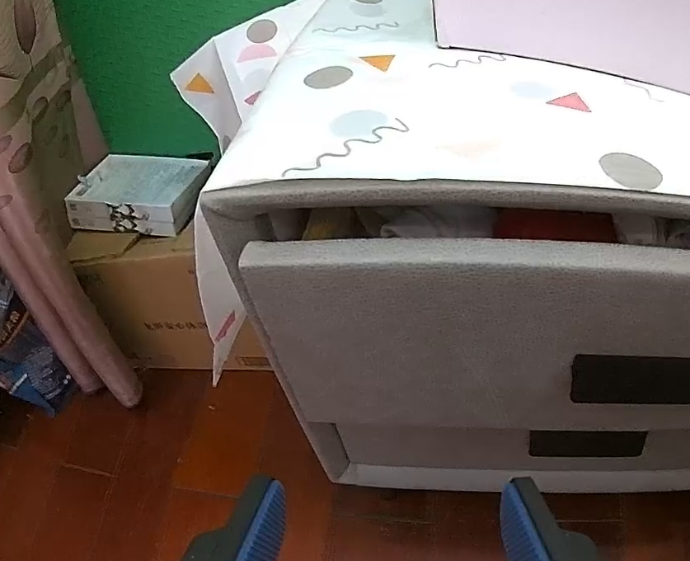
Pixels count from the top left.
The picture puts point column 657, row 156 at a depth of 0.218 meters.
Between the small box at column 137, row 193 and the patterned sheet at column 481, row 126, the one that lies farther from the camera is the small box.
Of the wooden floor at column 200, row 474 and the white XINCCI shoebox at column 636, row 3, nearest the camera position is the white XINCCI shoebox.
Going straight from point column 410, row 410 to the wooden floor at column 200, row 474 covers 0.449 meters.
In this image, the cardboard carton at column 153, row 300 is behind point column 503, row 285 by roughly 0.426 meters.
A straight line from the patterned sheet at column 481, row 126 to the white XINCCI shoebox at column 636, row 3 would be 0.133 meters long.
